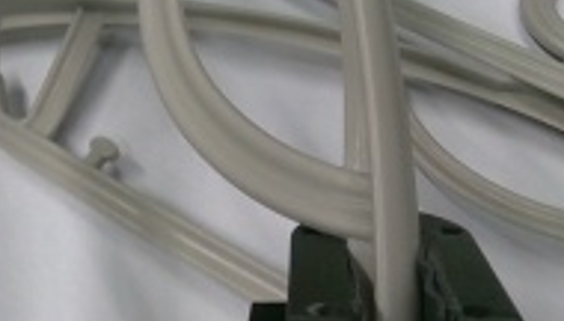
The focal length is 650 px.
Question: I want to know how far the surface at (520,280) is from the camera.
(a) 7in
(b) 13in
(c) 24in
Answer: a

Question: How far does the camera sit from the surface at (440,40)?
(a) 17in
(b) 4in
(c) 8in
Answer: c

Question: Between the surface at (13,69) and the surface at (520,280), how far is it?
(a) 14in
(b) 7in
Answer: b

